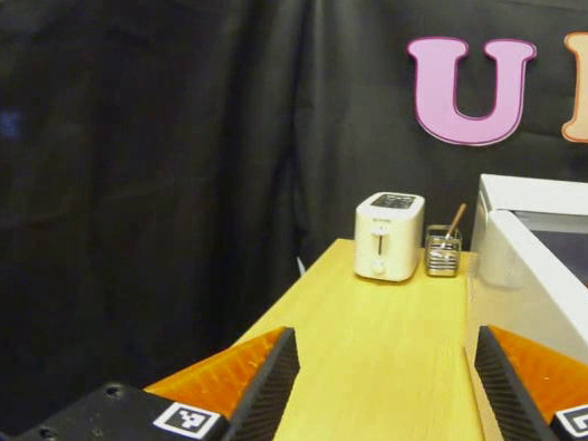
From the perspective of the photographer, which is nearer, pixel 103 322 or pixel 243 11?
pixel 103 322

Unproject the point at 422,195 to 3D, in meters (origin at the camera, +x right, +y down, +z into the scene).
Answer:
(0.308, -0.065, 0.818)

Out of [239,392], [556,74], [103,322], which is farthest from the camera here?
[556,74]

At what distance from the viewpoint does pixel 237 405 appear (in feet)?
0.322

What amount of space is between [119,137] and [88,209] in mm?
132

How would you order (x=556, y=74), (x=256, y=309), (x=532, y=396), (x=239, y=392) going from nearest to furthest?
(x=532, y=396), (x=239, y=392), (x=556, y=74), (x=256, y=309)

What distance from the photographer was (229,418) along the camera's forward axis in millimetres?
91

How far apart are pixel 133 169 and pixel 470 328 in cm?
57.3

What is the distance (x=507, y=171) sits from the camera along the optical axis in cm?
69.9

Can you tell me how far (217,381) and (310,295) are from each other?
53.1 centimetres

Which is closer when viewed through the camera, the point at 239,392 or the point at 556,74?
the point at 239,392

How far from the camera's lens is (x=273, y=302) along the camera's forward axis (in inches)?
37.26

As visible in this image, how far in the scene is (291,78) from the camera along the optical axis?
2.729 ft

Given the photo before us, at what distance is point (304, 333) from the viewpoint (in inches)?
20.51

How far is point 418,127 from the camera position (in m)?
0.773

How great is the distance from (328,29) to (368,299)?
2.438ft

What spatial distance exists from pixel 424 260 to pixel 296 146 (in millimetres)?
459

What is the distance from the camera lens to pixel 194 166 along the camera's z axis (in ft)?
2.136

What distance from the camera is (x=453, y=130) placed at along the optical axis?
734 mm

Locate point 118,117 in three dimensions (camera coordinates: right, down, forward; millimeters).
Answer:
(-283, -164, 491)

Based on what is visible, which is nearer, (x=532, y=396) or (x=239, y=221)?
(x=532, y=396)

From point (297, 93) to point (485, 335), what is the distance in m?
0.857

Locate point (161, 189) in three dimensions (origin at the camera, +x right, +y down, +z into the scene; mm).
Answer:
(-234, -54, 594)
